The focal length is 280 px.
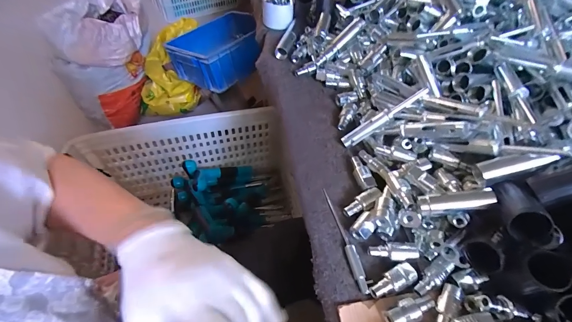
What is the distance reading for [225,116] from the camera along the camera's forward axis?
831mm

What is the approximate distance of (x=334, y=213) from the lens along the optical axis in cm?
34.3

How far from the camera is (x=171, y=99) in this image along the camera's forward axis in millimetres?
1171

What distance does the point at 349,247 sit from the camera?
1.029ft

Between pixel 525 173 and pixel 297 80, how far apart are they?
0.350 meters

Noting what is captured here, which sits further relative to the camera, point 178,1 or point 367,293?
point 178,1

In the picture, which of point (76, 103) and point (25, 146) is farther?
point (25, 146)

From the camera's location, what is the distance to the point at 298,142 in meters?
0.421

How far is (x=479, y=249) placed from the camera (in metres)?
0.260

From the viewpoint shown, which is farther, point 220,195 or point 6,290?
point 220,195

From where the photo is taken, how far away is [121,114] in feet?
3.817

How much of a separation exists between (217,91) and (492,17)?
0.745m

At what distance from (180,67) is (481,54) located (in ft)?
3.222

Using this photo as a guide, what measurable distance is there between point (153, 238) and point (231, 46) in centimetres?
77.5

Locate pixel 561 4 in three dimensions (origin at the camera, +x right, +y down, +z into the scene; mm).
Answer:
(424, -240, 428)

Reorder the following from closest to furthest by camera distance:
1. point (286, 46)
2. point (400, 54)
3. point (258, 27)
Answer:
point (400, 54)
point (286, 46)
point (258, 27)

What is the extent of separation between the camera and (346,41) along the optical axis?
1.646 ft

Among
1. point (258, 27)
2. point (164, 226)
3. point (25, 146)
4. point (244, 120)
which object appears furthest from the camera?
point (25, 146)

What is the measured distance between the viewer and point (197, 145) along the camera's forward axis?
89.4 centimetres

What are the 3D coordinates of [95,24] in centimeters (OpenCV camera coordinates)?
(-68.6, -49.0, 100.0)

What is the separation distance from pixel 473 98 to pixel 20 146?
6.471 ft

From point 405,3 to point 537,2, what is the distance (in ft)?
0.602

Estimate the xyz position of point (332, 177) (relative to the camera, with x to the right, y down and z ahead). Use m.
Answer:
(0.063, 0.023, 0.380)
